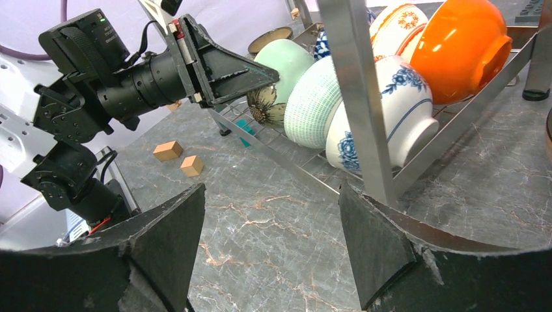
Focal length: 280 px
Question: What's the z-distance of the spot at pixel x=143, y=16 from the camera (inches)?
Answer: 27.2 inches

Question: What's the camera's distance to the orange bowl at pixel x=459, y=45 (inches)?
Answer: 9.9 inches

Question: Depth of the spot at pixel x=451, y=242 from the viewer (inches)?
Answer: 2.8 inches

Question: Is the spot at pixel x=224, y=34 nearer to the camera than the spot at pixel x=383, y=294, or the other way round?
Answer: The spot at pixel x=383, y=294

